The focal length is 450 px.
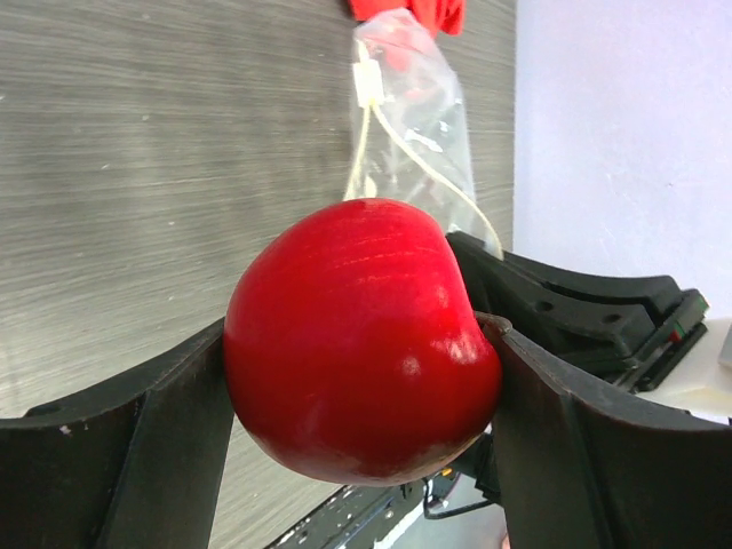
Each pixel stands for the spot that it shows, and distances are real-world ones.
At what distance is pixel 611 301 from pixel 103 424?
0.668ft

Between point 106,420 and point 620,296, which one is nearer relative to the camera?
point 106,420

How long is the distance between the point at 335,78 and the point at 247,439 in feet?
1.09

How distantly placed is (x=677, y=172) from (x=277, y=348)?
2.405 ft

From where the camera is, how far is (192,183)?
12.63 inches

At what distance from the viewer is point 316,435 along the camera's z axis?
0.10m

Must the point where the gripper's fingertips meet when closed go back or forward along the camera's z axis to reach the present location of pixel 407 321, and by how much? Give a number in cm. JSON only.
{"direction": "back", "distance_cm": 5.1}

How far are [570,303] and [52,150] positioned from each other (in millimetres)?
292

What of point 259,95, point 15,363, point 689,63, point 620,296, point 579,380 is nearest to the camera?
point 579,380

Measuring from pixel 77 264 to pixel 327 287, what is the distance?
240 mm

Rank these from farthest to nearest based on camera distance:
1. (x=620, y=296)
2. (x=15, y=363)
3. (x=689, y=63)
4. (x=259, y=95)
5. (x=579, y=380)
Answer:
1. (x=689, y=63)
2. (x=259, y=95)
3. (x=15, y=363)
4. (x=620, y=296)
5. (x=579, y=380)

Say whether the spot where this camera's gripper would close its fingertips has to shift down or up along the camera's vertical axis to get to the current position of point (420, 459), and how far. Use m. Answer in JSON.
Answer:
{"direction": "down", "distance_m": 0.025}

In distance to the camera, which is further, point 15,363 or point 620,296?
point 15,363

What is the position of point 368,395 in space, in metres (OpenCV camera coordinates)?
(0.001, 0.025, 0.095)

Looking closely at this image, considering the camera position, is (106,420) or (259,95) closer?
(106,420)

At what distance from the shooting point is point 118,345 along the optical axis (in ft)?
0.96

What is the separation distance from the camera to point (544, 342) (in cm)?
21.4

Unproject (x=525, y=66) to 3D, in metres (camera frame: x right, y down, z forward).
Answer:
(0.258, -0.340, 0.721)

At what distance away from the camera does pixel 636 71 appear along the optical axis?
0.64m

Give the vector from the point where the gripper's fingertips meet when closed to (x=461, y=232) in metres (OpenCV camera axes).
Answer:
(0.059, -0.043, 0.117)

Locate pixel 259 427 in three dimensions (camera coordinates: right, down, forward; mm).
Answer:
(-25, 35, 105)

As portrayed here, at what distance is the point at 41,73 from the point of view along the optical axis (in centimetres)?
24.7

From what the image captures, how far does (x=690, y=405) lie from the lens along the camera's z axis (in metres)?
0.17

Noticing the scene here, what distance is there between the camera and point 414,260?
10.5 cm

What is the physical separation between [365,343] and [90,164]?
0.26 metres

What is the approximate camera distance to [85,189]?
0.27 metres

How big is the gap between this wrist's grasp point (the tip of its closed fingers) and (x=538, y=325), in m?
0.11
